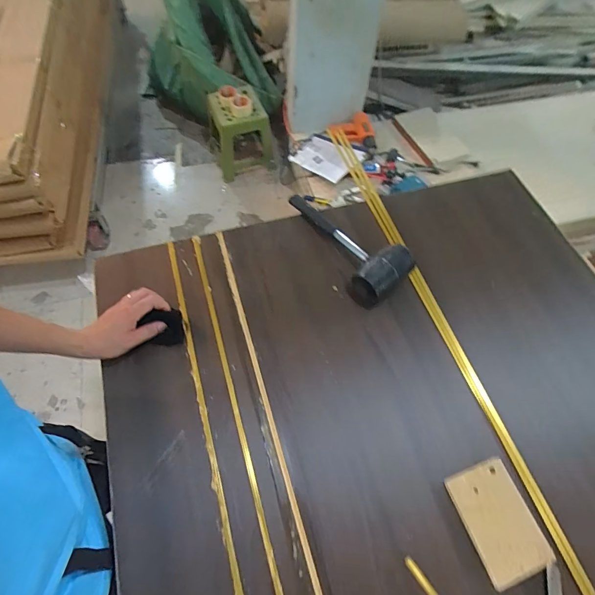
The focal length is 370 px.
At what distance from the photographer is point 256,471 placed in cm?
56.5

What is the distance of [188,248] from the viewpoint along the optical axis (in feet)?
2.43

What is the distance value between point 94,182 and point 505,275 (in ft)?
5.46

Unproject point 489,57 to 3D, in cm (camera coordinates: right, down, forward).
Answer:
(118.8, -148.6, 229.0)

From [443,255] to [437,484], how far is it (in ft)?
1.75

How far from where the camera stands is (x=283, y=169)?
6.631 ft

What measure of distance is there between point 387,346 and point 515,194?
1.469 feet

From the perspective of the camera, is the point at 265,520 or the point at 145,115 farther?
the point at 145,115

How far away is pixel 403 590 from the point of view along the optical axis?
503 mm

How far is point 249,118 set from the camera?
1776mm

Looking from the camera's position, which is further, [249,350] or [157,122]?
[157,122]

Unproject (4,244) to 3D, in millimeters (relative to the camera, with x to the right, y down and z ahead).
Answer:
(-1046, -190, 1318)

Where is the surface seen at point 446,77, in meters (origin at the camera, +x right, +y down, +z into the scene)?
(0.919, -1.357, 2.278)

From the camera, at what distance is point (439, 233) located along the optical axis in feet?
2.90

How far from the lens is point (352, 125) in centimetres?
192.6

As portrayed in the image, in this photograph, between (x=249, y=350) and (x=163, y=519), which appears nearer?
(x=163, y=519)

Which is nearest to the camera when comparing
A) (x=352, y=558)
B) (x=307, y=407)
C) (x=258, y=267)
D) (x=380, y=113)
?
(x=352, y=558)

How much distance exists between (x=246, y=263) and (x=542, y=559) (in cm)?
66.4

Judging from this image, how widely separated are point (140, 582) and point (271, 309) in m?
0.45

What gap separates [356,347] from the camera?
67.0 cm

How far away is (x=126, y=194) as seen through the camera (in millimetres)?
1802

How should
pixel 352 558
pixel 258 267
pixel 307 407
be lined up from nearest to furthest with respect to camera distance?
pixel 352 558 < pixel 307 407 < pixel 258 267

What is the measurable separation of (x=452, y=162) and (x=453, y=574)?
1.79 m
